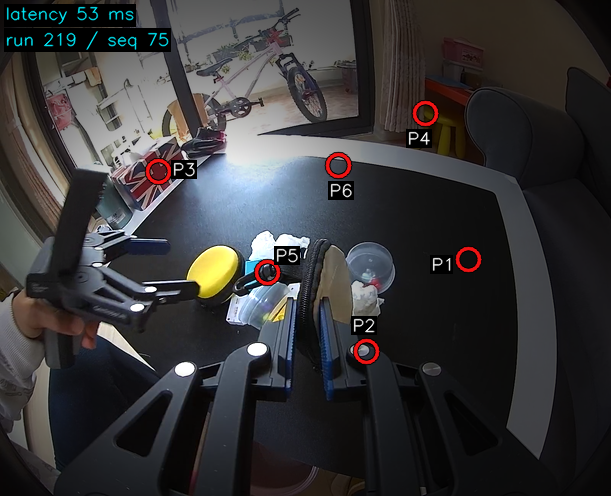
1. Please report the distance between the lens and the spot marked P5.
153 mm
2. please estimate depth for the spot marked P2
78 mm
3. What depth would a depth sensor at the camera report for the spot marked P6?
412 mm
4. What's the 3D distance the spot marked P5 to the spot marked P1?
252 mm
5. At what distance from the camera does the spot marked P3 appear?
435 mm
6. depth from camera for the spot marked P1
247 mm
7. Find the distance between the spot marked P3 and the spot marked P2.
543 mm
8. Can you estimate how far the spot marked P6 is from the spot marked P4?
1040 mm
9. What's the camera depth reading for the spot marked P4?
1020 mm
